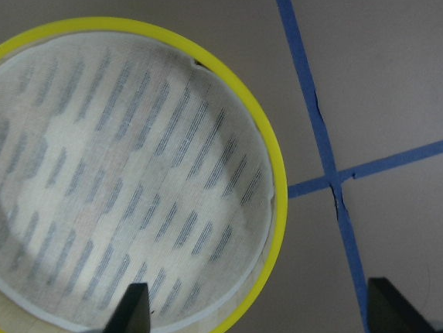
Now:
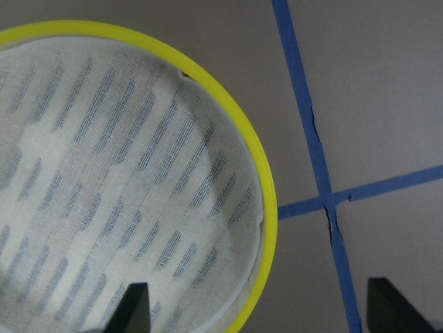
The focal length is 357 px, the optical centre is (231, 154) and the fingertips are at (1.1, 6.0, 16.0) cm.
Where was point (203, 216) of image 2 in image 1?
[218, 196]
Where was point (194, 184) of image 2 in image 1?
[208, 166]
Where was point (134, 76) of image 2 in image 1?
[149, 67]
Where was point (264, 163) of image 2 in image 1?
[273, 144]
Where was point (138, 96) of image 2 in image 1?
[153, 86]
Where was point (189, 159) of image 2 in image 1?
[202, 143]
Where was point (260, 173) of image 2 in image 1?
[270, 153]
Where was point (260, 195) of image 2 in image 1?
[271, 173]
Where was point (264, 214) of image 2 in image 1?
[274, 191]
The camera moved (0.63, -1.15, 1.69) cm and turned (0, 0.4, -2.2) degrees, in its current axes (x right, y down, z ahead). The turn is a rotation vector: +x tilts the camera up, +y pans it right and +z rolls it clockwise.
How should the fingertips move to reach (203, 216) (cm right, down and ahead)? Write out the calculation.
Same point in image 1: (218, 196)
Lens distortion: small
Corrected for the turn = (218, 196) rotated by (0, -0.4, 2.2) degrees = (214, 195)
Disparity in y = 195 − 216 = -21 px
Pixels from centre = 195 − 154 = 41 px
Depth = (focal length × move down − pixels from centre × move ahead) / disparity = (357 × (-1.15) − 41 × 1.69) / (-21) = (-410.55 − 69.29) / (-21) = -479.84 / (-21) = 22.8 cm
Right of the camera = (x − centre x) × depth / focal length = (203 − 231) × 22.8 / 357 = -1.8 cm
Down from the camera = (y − centre y) × depth / focal length = (216 − 154) × 22.8 / 357 = 4.0 cm
From the fingertips = (right, down, depth) − fingertips = (-1.8, 4.0, 22.8) − (1.1, 6.0, 16.0) = (-2.9, -2.0, 6.8) cm
Between the fingers? no
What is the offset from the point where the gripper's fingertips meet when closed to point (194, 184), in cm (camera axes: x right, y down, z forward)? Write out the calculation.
Same point in image 1: (208, 166)
Lens distortion: small
Corrected for the turn = (208, 166) rotated by (0, -0.4, 2.2) degrees = (205, 165)
Disparity in y = 165 − 184 = -19 px
Pixels from centre = 165 − 154 = 11 px
Depth = (focal length × move down − pixels from centre × move ahead) / disparity = (357 × (-1.15) − 11 × 1.69) / (-19) = (-410.55 − 18.59) / (-19) = -429.14 / (-19) = 22.6 cm
Right of the camera = (x − centre x) × depth / focal length = (194 − 231) × 22.6 / 357 = -2.3 cm
Down from the camera = (y − centre y) × depth / focal length = (184 − 154) × 22.6 / 357 = 1.9 cm
From the fingertips = (right, down, depth) − fingertips = (-2.3, 1.9, 22.6) − (1.1, 6.0, 16.0) = (-3.4, -4.1, 6.6) cm
Between the fingers? no
